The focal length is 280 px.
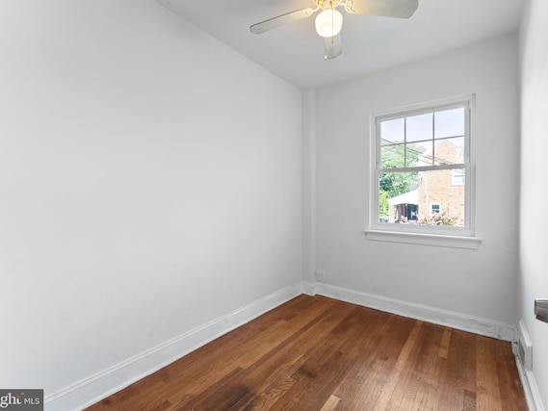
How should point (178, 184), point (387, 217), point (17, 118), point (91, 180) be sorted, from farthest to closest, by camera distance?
1. point (387, 217)
2. point (178, 184)
3. point (91, 180)
4. point (17, 118)

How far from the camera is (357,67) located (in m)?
2.83

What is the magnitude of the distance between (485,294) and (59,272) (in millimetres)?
3204

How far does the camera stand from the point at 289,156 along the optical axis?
329 centimetres

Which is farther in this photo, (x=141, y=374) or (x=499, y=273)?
(x=499, y=273)

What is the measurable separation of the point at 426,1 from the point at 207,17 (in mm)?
1605

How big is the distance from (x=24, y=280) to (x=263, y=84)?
98.7 inches

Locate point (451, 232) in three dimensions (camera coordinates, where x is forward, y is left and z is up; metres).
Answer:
(2.60, -1.72, -0.26)

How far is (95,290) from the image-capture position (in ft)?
5.68

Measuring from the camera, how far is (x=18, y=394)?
1.42 meters

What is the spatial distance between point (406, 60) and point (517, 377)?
9.05 ft

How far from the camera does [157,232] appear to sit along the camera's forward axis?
2.02 metres

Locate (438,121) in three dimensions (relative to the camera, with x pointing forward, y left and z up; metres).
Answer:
(2.67, -1.64, 0.83)

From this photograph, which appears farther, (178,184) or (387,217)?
(387,217)

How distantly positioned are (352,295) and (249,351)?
1.45 meters

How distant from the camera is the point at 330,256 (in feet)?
10.9

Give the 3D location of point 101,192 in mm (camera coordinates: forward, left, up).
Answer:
(1744, 1057, 83)

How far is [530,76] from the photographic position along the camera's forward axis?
173 centimetres

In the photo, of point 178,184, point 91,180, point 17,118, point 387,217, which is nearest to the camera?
point 17,118

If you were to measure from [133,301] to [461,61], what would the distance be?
3351 mm

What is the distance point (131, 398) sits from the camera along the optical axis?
1.72 metres

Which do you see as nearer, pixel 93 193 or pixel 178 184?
pixel 93 193

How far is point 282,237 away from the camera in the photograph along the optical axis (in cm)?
320
